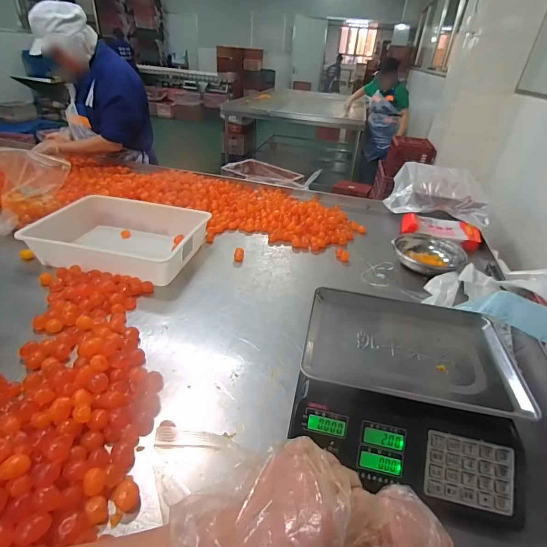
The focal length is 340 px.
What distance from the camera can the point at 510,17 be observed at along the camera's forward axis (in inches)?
71.38

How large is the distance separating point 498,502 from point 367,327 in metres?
0.297

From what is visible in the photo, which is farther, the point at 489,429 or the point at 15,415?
the point at 15,415

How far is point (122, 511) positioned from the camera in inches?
18.13

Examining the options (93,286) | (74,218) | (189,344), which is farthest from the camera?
(74,218)

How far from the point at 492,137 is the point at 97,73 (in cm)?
219.2

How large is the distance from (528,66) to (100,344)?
8.103 feet

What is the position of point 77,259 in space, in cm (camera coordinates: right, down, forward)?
(-50.6, -3.8, 88.9)

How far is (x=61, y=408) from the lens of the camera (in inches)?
21.42

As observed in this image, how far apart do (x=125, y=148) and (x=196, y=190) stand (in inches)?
20.99

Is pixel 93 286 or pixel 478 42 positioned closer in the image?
pixel 93 286

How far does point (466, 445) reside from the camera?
48.2 centimetres

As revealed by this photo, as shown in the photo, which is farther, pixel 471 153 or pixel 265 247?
pixel 471 153

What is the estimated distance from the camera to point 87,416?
1.764ft

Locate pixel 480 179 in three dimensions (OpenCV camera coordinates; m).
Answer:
(1.340, -0.606, 2.164)

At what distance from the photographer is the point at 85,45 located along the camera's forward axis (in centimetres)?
139.7

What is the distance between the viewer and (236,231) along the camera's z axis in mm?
1178

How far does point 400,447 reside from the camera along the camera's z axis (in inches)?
19.23

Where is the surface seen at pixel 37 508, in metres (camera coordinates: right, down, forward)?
(-0.291, 0.291, 0.430)

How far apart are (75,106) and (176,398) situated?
1.537 m

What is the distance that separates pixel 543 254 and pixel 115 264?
160.2 centimetres

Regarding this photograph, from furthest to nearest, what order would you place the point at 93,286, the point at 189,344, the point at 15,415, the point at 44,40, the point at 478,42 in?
the point at 478,42 → the point at 44,40 → the point at 93,286 → the point at 189,344 → the point at 15,415

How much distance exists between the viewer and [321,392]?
0.520 meters
